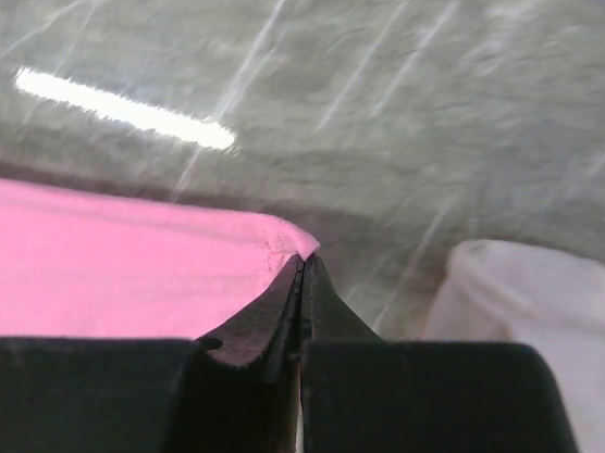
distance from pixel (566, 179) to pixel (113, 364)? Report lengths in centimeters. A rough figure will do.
around 21 centimeters

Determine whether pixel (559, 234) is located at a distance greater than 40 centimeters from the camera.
no

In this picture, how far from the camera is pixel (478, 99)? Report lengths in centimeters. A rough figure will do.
around 19 centimeters

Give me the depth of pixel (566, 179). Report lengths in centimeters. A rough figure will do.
around 19 centimeters

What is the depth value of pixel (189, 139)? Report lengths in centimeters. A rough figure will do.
around 20 centimeters

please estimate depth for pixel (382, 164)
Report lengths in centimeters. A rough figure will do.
around 19 centimeters

